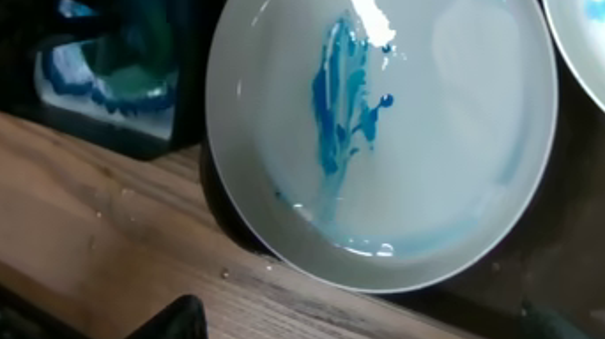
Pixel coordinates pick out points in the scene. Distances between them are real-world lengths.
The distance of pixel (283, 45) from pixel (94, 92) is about 0.14 meters.
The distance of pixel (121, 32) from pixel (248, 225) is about 0.14 meters.
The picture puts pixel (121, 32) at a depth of 0.35 meters.
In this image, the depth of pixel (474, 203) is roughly 0.26 meters.
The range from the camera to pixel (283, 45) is 0.31 meters.
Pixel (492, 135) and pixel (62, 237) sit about 0.32 meters from each other.
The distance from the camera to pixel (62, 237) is 0.44 meters.
